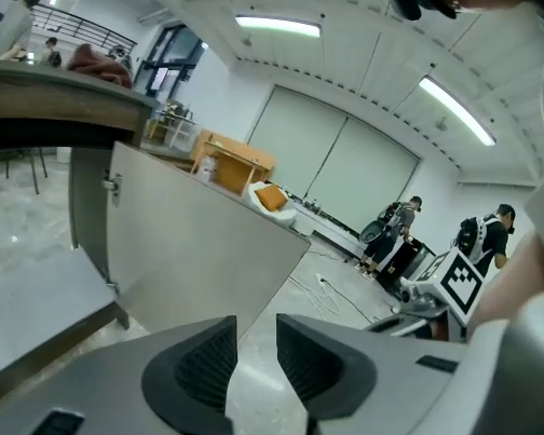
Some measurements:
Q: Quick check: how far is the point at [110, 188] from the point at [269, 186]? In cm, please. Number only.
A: 254.4
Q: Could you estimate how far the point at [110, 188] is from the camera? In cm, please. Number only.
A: 22.6
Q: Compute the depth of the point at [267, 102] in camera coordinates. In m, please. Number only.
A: 3.387
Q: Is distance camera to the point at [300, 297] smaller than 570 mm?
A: no
